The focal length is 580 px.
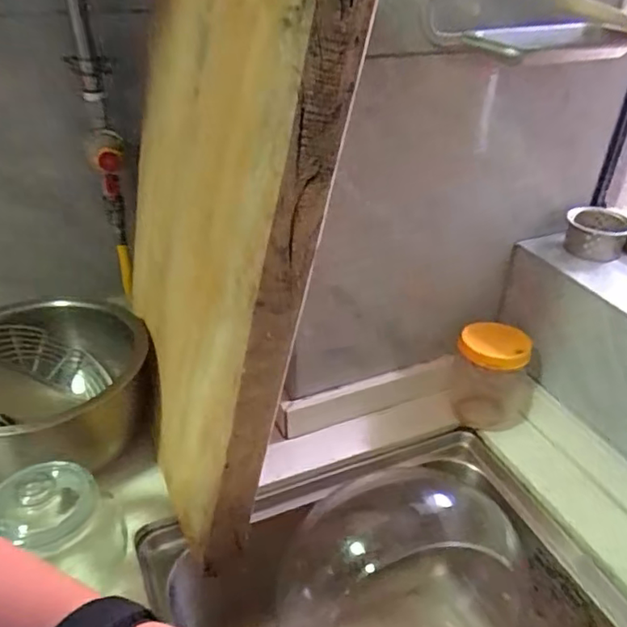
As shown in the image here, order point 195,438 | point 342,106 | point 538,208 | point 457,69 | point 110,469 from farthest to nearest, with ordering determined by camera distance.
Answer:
point 538,208, point 110,469, point 457,69, point 195,438, point 342,106

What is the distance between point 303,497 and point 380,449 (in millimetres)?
107

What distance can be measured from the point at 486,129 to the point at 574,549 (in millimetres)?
456

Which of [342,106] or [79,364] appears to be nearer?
[342,106]

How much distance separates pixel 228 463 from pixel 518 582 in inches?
16.24

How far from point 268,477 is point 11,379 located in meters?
0.307

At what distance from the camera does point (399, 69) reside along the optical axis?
53.5 centimetres

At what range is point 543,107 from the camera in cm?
61.2

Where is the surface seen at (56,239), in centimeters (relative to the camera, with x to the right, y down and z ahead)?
(-34.1, -9.7, 78.9)

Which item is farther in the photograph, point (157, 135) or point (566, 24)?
point (157, 135)

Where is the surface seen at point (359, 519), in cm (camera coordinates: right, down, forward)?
(4.6, 20.9, 57.2)

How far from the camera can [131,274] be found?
0.797 meters

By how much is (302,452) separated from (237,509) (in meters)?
0.187

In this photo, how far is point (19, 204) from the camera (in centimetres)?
76.2

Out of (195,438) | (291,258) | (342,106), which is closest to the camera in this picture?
(342,106)

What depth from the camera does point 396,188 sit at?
67.9 centimetres

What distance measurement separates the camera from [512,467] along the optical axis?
0.667m

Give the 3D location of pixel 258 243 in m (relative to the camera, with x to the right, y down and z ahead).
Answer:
(-0.035, -0.045, 0.379)

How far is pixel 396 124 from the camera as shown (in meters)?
0.600

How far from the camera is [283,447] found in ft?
2.218

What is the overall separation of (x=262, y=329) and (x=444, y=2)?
1.036 feet

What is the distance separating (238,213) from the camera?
411 millimetres

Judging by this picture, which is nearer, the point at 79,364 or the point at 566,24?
the point at 566,24
